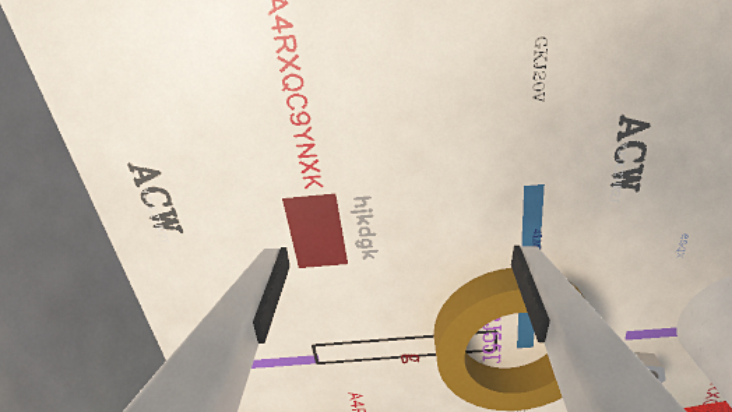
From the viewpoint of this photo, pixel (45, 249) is 16.4 in away.
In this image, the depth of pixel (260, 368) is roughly 13.7 in.
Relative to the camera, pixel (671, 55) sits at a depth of 9.0 in.
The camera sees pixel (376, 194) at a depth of 10.8 in.
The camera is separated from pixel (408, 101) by 9.7 in.
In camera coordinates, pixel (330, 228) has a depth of 11.3 in.
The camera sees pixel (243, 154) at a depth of 10.5 in.
